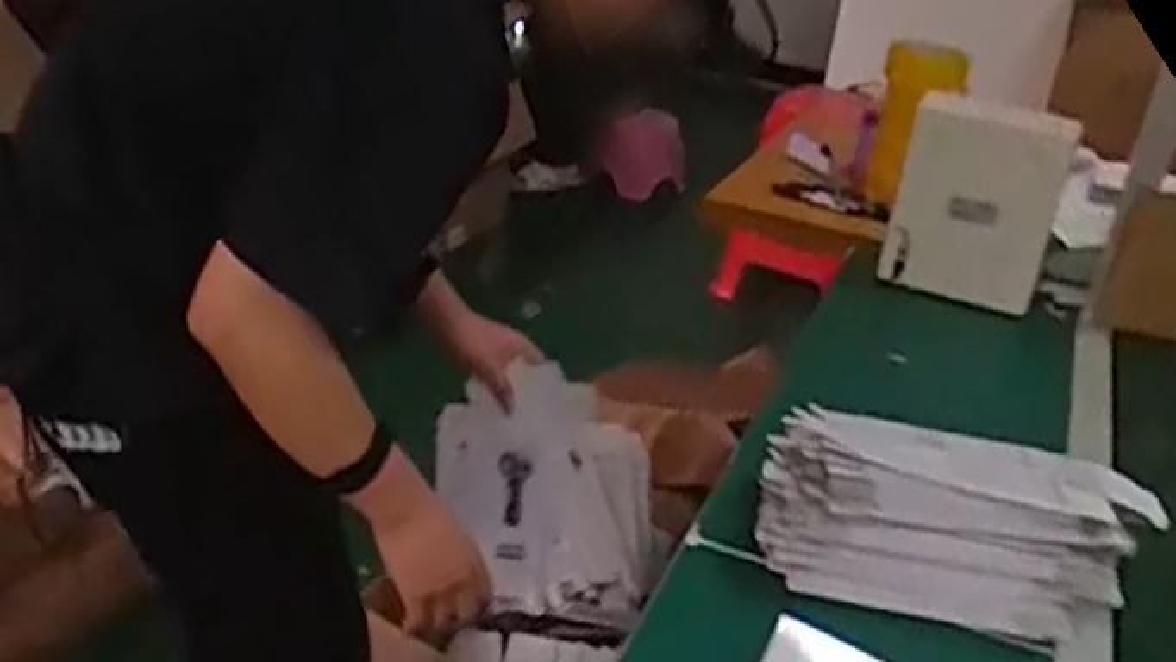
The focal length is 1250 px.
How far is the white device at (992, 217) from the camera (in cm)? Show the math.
Edges: (1003, 103), (951, 300)
Actual size ≈ 24.0 cm
Apparent size = √((1003 - 951)² + (300 - 103)²) = 204 px
Distance = focal length × actual size / apparent size = 1250 × 24.0 / 204 = 147.1 cm
